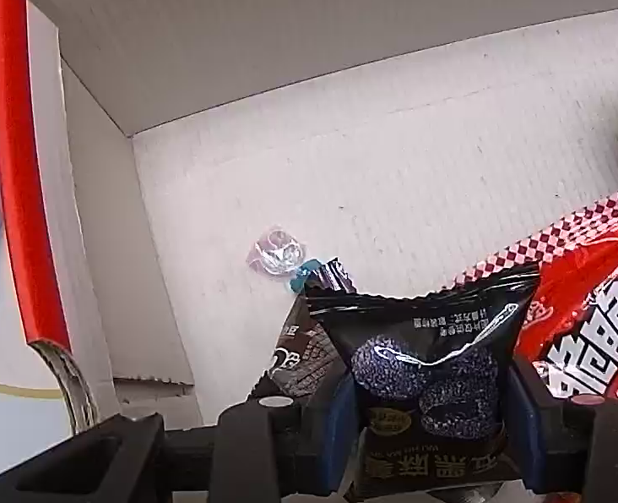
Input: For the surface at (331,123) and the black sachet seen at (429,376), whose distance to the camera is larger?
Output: the surface at (331,123)
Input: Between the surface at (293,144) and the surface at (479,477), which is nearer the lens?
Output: the surface at (479,477)
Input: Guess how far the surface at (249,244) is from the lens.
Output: 0.227 m
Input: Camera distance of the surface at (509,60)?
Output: 0.234 m
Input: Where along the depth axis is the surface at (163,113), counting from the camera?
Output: 0.229 m
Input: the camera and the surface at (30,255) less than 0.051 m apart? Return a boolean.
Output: false
